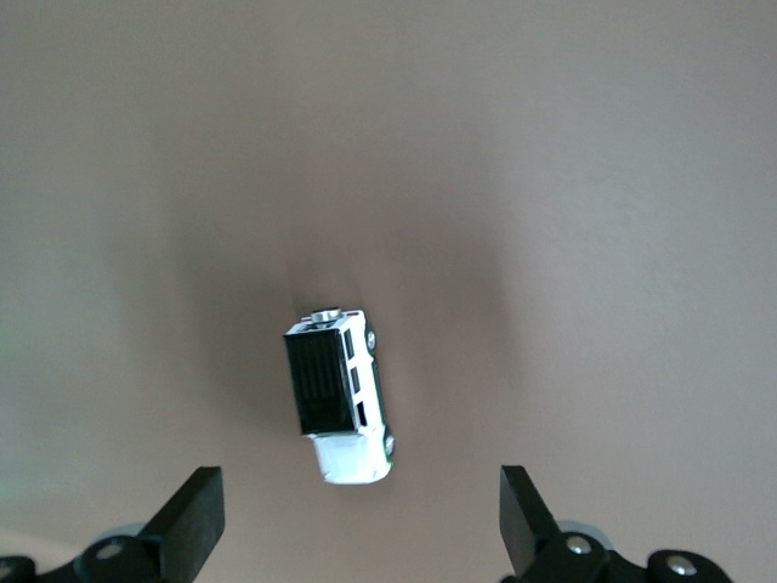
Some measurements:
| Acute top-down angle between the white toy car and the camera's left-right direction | 81 deg |
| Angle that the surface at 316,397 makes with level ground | 1 deg |
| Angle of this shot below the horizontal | 73 deg |
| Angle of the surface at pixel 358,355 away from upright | 7 deg |
